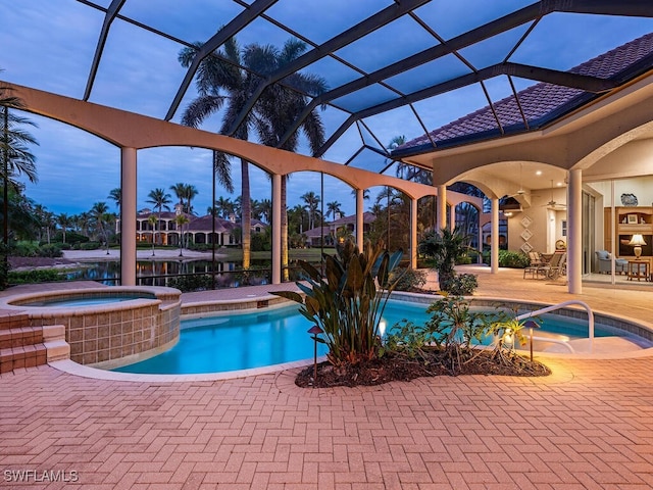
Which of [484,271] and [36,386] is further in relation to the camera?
[484,271]

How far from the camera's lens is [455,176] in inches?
475

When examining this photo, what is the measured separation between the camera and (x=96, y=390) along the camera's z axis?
10.7 feet

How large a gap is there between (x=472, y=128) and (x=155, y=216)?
31.2ft

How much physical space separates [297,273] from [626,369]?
10.5 metres

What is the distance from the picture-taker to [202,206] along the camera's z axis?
1159cm

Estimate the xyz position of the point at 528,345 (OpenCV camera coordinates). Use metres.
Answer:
(3.34, 1.67, 5.86)

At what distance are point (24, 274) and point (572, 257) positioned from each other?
1315 cm

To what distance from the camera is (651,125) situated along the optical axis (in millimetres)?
7141

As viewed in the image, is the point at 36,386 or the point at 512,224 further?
the point at 512,224

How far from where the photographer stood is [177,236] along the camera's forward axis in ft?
34.7

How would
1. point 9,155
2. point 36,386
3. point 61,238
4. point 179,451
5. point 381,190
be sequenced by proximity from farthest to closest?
point 381,190 → point 61,238 → point 9,155 → point 36,386 → point 179,451

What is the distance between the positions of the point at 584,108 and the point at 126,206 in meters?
10.1

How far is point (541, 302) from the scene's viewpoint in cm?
766

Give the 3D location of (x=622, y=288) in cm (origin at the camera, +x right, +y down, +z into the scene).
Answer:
(841, 123, 1002)

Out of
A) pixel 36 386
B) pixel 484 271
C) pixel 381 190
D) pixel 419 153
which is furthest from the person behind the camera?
pixel 381 190

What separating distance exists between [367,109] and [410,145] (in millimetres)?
2359

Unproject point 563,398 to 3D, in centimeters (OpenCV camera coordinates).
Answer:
(209, 136, 312)

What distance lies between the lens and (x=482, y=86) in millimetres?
8547

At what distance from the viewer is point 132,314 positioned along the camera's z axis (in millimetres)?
5062

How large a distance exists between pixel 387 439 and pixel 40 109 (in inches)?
324

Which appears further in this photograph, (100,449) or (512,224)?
(512,224)

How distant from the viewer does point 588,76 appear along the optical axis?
6820 mm
